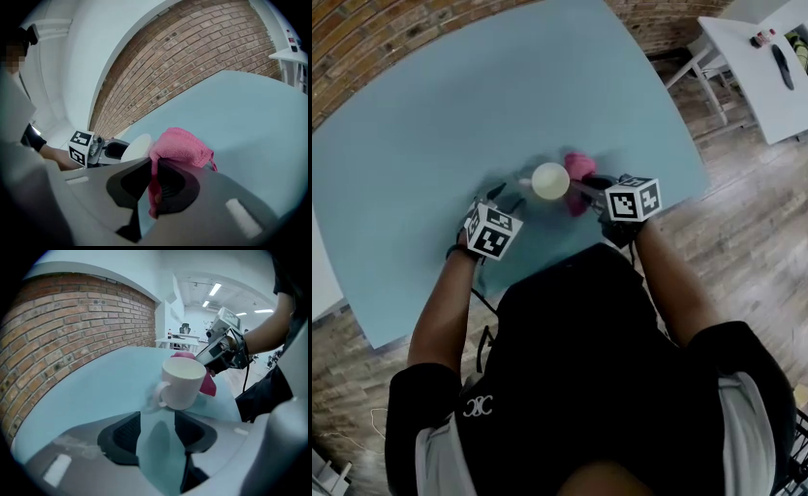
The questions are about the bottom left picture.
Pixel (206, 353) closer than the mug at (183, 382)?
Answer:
no
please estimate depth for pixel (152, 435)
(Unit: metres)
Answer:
0.110 metres
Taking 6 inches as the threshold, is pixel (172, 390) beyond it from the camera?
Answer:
no
